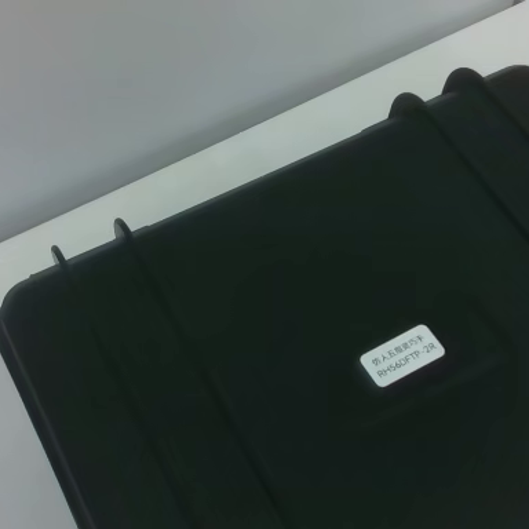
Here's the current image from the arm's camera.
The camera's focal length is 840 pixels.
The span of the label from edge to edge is 0.015 m.
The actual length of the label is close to 0.030 m.
